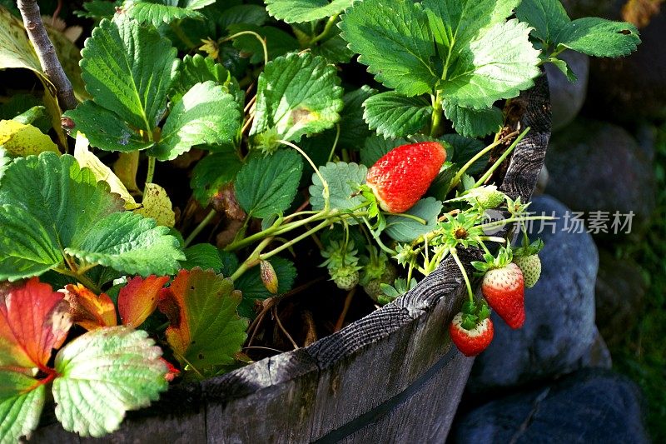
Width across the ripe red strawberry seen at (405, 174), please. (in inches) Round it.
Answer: 1in
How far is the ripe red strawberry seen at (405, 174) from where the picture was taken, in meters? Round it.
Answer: 0.60m
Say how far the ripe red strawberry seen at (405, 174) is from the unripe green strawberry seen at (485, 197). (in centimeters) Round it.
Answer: 4cm
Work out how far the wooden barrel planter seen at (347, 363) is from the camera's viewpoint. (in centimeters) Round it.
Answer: 55cm
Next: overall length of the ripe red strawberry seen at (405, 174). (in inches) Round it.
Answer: 2in
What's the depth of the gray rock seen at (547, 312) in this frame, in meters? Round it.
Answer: 0.99m
